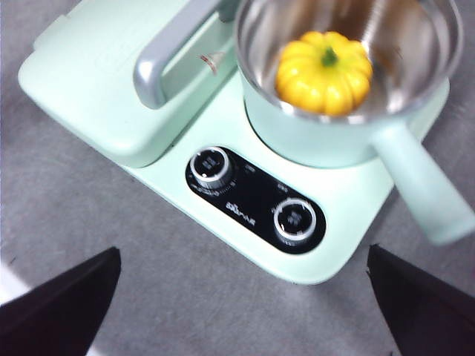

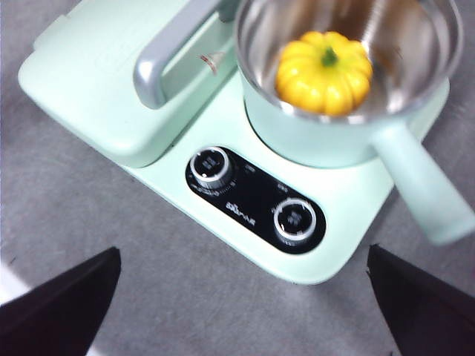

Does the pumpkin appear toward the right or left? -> right
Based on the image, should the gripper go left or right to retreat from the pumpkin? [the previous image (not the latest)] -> left
